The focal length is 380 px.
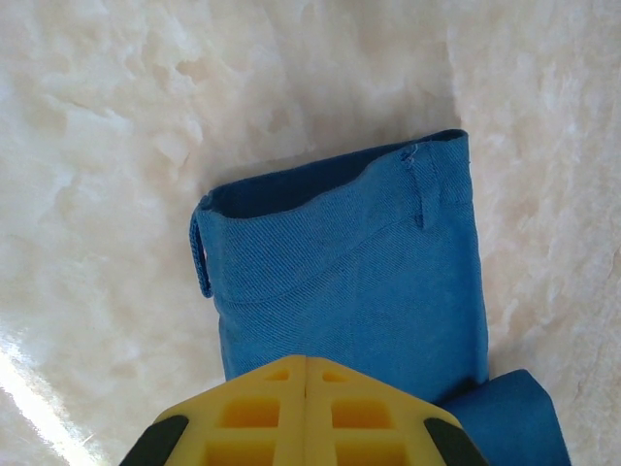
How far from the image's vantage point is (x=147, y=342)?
0.205 metres

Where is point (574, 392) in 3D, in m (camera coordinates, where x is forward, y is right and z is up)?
(0.436, 0.313, -0.180)

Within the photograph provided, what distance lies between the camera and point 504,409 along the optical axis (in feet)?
1.003

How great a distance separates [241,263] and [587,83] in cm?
31.4

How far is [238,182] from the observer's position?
0.645 ft

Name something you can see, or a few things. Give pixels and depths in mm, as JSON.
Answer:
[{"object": "pants", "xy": [359, 282], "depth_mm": 211}]

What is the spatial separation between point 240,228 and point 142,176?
6.6 centimetres

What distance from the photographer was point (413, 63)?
227 millimetres

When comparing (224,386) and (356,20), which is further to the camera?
(356,20)

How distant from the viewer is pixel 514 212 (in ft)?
0.993

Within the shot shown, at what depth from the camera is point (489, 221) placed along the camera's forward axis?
293mm

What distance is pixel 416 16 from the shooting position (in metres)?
0.219

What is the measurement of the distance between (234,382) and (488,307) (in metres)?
0.301

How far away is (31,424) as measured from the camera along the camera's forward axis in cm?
19.2

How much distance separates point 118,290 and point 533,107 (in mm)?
303

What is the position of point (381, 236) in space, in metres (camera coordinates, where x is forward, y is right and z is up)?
(0.211, 0.043, 0.000)
